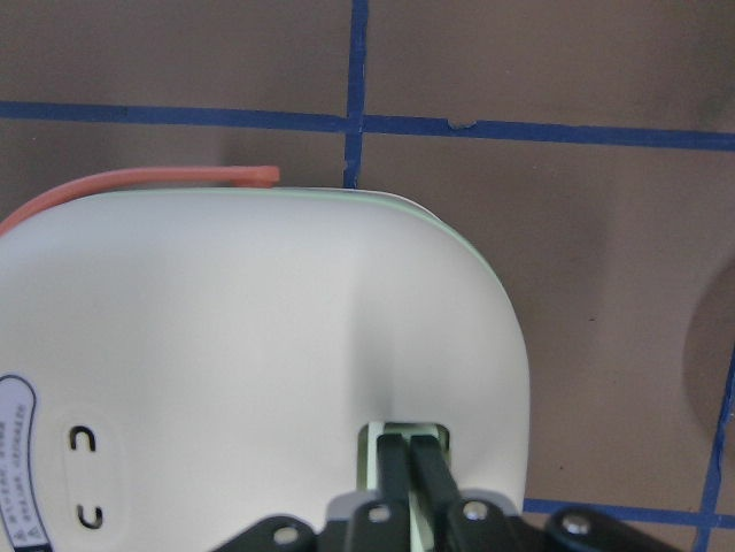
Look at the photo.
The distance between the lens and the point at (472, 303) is 154 millimetres.
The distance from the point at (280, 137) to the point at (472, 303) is 207 millimetres.
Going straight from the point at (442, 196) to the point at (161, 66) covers 184 millimetres.
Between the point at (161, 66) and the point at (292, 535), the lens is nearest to the point at (292, 535).
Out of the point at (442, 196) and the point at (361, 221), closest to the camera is the point at (361, 221).
